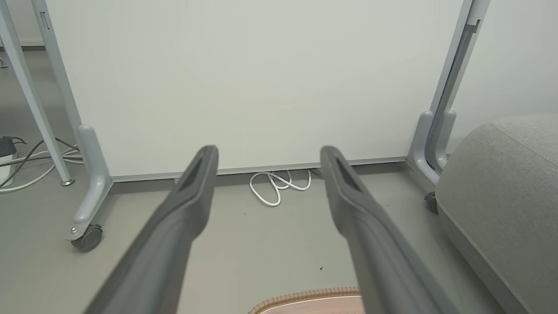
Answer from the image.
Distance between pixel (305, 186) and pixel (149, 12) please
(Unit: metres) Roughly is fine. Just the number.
0.63
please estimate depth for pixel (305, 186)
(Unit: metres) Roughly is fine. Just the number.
0.87
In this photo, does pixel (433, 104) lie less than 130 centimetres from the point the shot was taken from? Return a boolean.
True
